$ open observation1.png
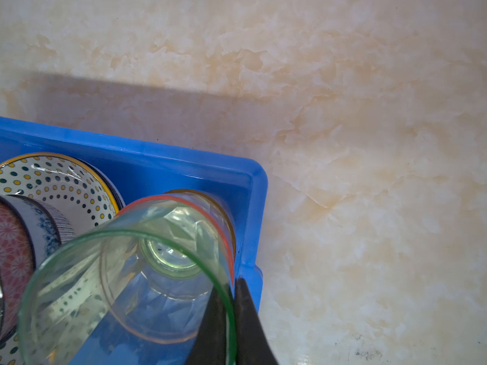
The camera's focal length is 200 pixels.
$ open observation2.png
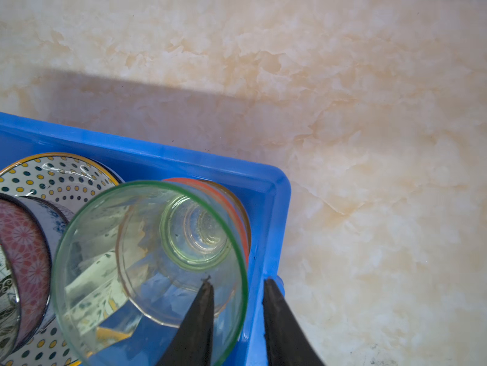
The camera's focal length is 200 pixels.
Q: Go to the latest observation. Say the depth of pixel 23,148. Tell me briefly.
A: It's roughly 26.4 cm from the lens.
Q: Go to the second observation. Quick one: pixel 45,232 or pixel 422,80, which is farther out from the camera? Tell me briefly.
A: Pixel 422,80 is more distant.
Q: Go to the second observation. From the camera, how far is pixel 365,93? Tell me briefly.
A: That's 25.4 cm.
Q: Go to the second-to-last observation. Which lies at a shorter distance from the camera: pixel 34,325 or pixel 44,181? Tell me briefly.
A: Pixel 34,325 is in front.
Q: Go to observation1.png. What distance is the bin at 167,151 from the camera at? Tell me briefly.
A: Looks like 16.5 cm.
